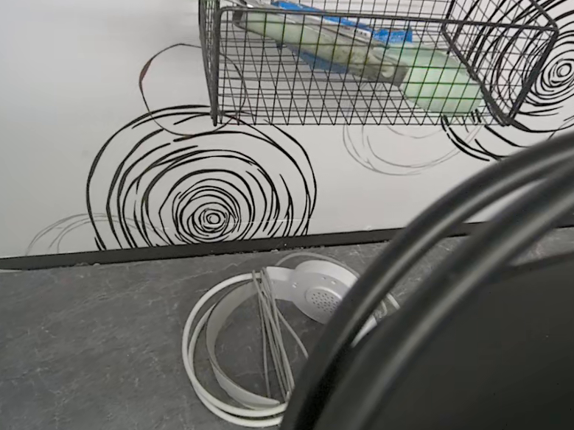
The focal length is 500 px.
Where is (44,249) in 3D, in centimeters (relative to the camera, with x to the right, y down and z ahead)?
(-34.0, 4.7, 68.8)

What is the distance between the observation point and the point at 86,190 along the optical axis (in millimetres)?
640

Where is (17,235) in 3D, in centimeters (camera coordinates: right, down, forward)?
(-36.4, 2.6, 66.3)

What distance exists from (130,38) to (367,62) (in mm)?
279

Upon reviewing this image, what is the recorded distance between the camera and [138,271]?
0.654 meters

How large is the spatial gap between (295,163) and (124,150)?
222mm

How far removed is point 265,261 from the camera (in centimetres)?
68.7

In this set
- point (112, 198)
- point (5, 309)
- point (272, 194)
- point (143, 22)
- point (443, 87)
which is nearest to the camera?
point (443, 87)

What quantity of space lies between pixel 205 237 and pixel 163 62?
0.262m

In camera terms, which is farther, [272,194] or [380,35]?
[272,194]

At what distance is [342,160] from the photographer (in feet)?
2.263

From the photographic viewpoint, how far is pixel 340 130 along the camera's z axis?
2.156ft

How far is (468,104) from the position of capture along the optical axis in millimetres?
416

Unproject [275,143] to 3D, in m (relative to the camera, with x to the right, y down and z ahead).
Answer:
(-0.015, -0.086, 0.651)

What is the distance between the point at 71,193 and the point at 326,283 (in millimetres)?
345

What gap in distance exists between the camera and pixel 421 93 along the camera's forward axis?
0.395m

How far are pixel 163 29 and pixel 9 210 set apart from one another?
12.25 inches

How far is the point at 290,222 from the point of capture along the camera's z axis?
74.6 centimetres

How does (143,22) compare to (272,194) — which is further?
(272,194)

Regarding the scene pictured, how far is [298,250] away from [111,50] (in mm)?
350

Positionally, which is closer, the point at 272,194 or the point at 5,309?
the point at 5,309

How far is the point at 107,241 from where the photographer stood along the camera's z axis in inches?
27.46

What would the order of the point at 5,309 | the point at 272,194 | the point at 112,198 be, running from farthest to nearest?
the point at 272,194
the point at 112,198
the point at 5,309
